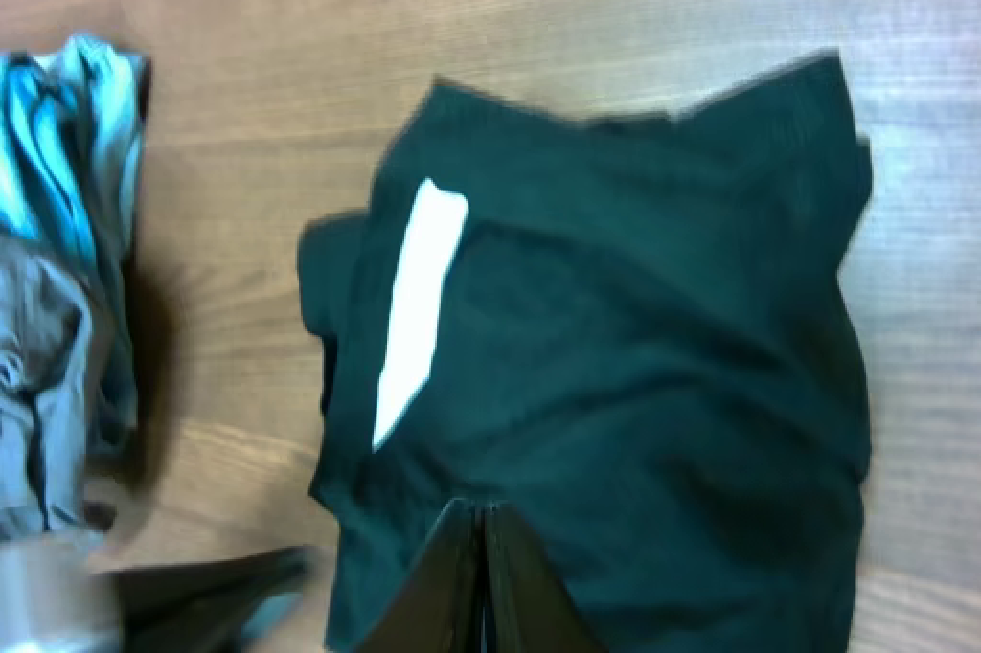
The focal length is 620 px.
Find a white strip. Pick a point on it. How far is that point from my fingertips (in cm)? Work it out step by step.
Where the fingertips would meet: at (479, 533), depth ≈ 9.5 cm
White strip: at (437, 213), depth ≈ 33.4 cm
Forward = object depth - fingertip depth = 33.4 - 9.5 = 23.9 cm
Right of the fingertips ≈ -2.3 cm
Down from the fingertips ≈ -8.4 cm
Straight-line distance = √(forward² + right² + down²) = √(23.9² + (-2.3)² + (-8.4)²) = 25.4 cm
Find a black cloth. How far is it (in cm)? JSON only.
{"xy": [709, 244], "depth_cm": 28.4}
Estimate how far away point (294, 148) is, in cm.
42.6
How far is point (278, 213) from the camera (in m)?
0.434
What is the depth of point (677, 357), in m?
0.284
